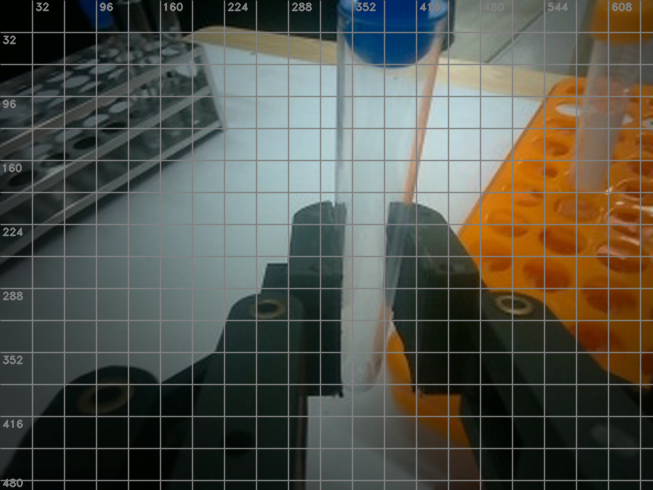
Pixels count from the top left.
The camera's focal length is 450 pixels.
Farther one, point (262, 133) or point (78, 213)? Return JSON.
{"result": "point (262, 133)"}
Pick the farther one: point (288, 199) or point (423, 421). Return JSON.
{"result": "point (288, 199)"}
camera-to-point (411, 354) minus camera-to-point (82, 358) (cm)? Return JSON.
{"result_cm": -14.5}
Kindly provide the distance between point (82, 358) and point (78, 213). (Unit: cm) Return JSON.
{"result_cm": 13.6}
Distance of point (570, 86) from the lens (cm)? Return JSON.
{"result_cm": 27.6}
